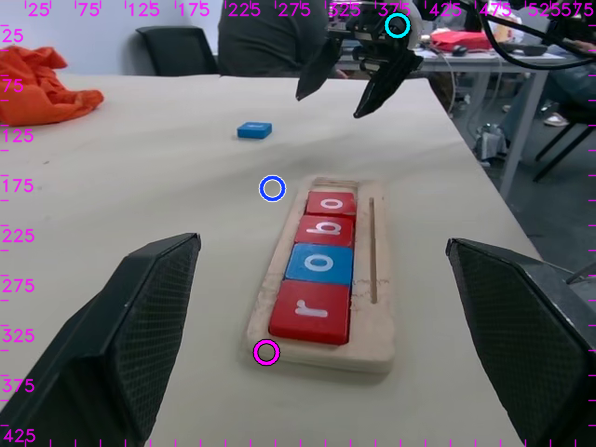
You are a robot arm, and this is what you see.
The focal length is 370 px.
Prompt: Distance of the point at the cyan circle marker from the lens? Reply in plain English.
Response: From the lens, the point at the cyan circle marker is about 30.0 centimetres away.

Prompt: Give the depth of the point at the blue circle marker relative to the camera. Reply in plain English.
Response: The point at the blue circle marker lies at roughly 29.1 centimetres from the camera.

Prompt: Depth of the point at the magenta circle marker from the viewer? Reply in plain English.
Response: The point at the magenta circle marker is at a depth of 14.7 centimetres.

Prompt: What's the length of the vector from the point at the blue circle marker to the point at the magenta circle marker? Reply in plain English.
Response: The distance separating the point at the blue circle marker and the point at the magenta circle marker is roughly 16.5 centimetres.

